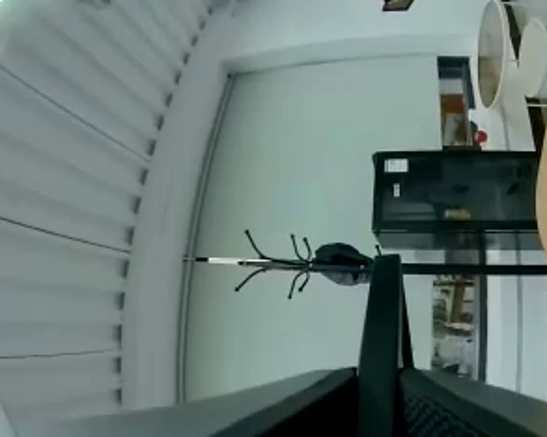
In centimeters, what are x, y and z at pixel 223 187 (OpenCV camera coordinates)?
(-41.2, -24.9, 241.4)

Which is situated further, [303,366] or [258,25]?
[258,25]

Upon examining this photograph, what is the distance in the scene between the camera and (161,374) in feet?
6.89

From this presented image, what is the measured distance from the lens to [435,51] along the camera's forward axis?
6.001ft

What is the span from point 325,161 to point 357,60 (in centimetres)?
98.2

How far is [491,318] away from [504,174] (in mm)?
910

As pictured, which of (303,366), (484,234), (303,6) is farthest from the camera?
(303,6)

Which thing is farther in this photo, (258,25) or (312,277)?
(258,25)

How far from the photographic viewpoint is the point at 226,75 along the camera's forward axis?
9.040ft

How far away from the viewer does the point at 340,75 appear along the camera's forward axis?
86.36 inches

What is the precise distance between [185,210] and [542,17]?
296.6 centimetres

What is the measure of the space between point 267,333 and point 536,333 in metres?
1.69

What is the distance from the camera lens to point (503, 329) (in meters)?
1.05

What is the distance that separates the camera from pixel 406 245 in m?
1.32

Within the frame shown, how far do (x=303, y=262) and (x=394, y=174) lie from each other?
60.2 centimetres

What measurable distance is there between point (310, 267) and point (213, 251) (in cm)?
115.5

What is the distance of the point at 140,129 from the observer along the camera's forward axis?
92.91 inches

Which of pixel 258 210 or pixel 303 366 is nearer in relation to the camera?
pixel 303 366

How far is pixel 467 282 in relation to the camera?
1469 millimetres

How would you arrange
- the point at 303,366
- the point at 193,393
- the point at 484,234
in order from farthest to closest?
the point at 193,393 > the point at 303,366 > the point at 484,234

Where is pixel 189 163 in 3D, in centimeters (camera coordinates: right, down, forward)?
(-71.2, -45.6, 247.8)

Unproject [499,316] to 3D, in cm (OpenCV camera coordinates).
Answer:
(117.3, 53.9, 111.4)

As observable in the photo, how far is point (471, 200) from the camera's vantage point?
3.225 feet
